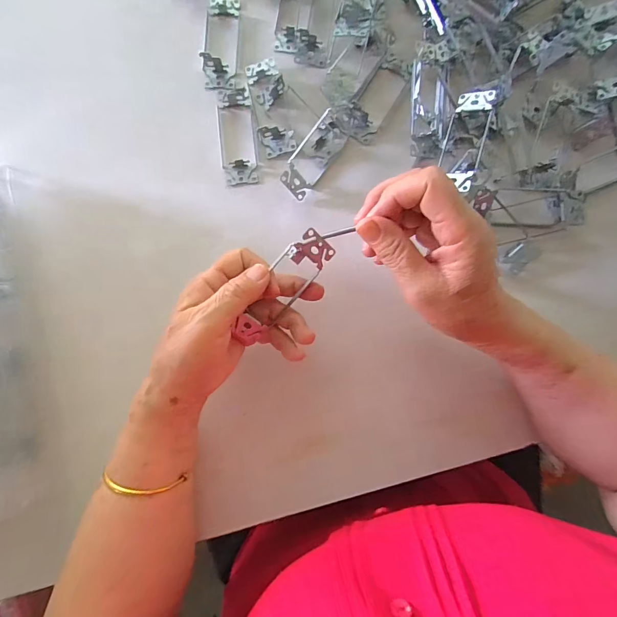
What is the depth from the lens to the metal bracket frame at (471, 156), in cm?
36.6
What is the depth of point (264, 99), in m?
0.371
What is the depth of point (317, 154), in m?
0.359
